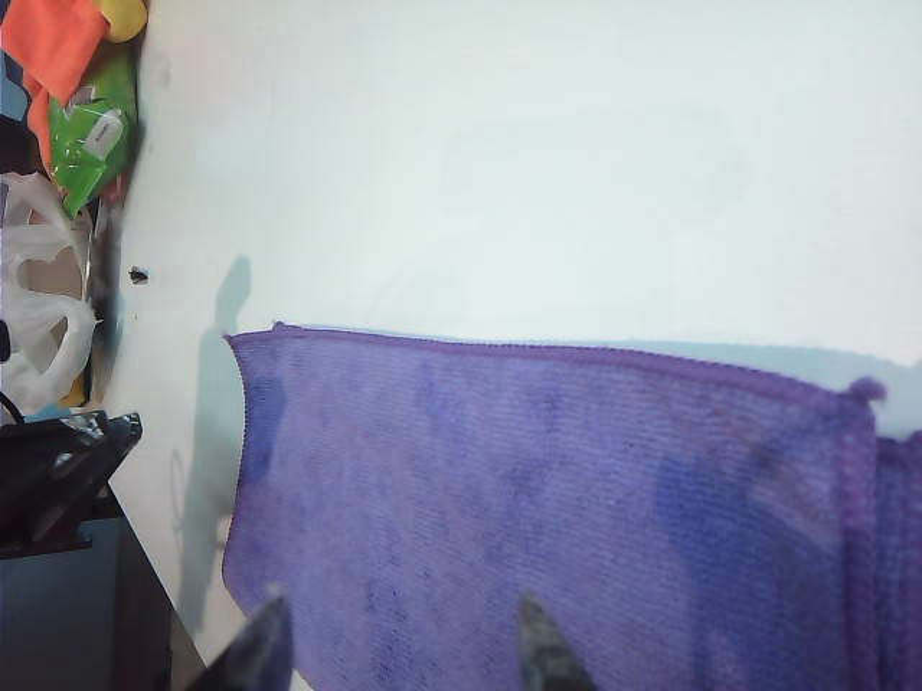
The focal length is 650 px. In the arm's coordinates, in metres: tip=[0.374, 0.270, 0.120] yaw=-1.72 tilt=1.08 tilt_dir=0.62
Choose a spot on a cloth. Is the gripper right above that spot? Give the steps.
Cloth: at (680, 504)
Spot straight below the gripper: (707, 551)
Error right in the picture: about -0.006 m
Error up in the picture: about 0.009 m
Picture right, in the arm's axes = (cos(yaw), sin(yaw)) = (cos(-1.72), sin(-1.72)) = (-0.149, -0.989)
Picture up, in the arm's axes = (-sin(yaw), cos(yaw)) = (0.989, -0.149)
Move = error right * picture right + error up * picture up = -0.006 * (-0.149, -0.989) + 0.009 * (0.989, -0.149) = (0.010, 0.005) m
New position = tip + move = (0.374, 0.270) + (0.010, 0.005) = (0.384, 0.275) m
Distance to move = sqrt(0.010^2 + 0.005^2) = 0.011 m
Lined up (within 0.02 m)? 0.011 < 0.02, so yes
